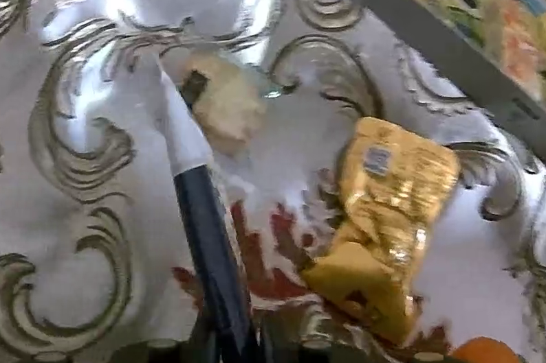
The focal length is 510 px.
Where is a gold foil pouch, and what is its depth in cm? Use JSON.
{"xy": [398, 180], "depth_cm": 24.6}
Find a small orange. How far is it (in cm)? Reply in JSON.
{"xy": [489, 350], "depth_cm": 22.8}
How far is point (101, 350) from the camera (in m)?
0.163
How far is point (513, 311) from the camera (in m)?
0.285
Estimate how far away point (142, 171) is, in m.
0.211
